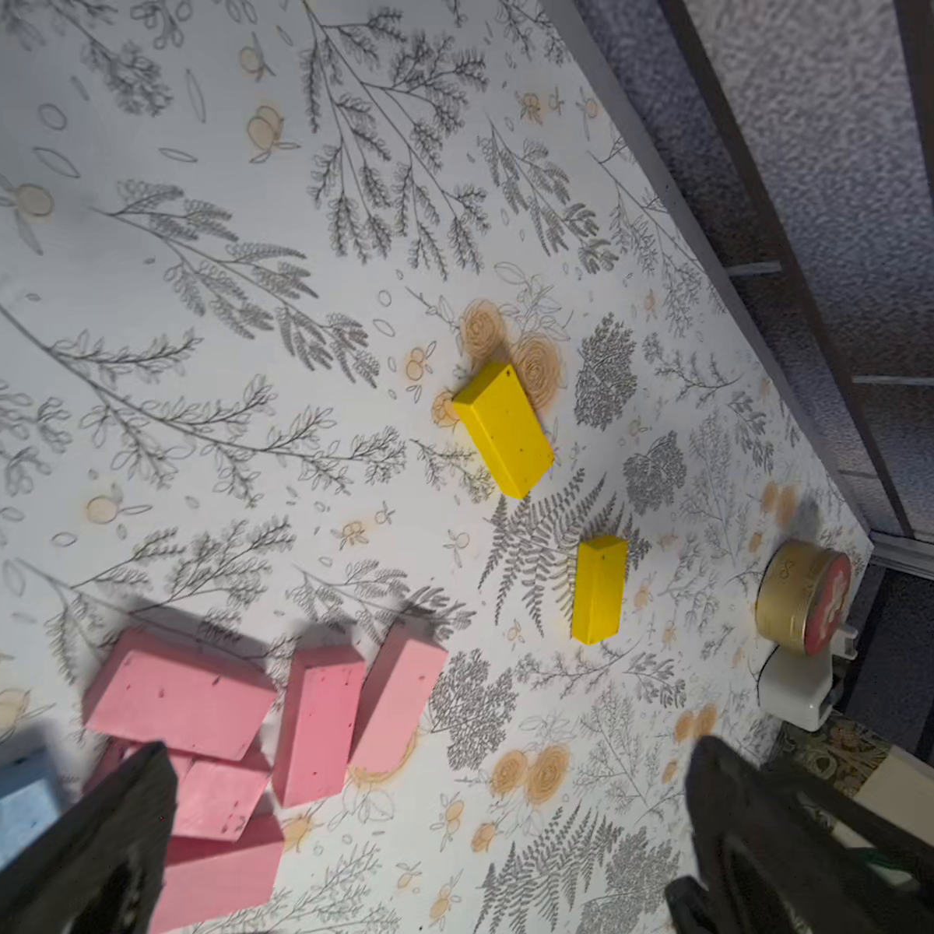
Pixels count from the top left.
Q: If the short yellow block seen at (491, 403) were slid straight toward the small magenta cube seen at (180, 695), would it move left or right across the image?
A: left
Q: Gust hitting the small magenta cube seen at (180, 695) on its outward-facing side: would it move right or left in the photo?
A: right
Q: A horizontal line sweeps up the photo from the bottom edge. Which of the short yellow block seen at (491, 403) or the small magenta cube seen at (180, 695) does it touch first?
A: the small magenta cube
